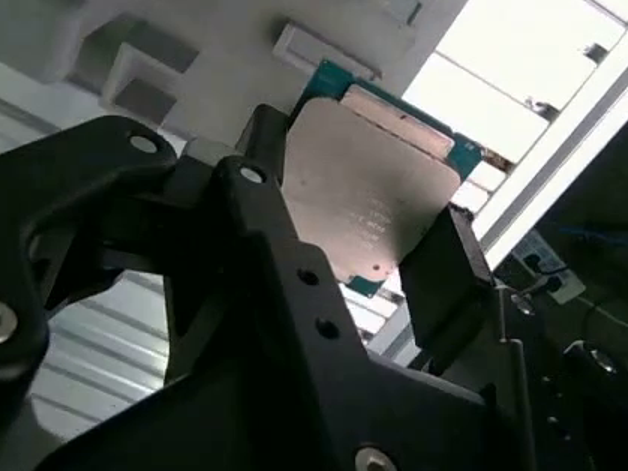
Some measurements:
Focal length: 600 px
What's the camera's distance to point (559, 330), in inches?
That's 57.1 inches.
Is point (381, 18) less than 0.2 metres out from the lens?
no
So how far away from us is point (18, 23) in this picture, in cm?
Close to 17.9 centimetres.
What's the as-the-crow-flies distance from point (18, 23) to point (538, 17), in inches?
Just about 9.9 inches.
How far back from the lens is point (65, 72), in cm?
The depth is 19.4 centimetres.
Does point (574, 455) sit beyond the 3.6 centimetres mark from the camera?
yes
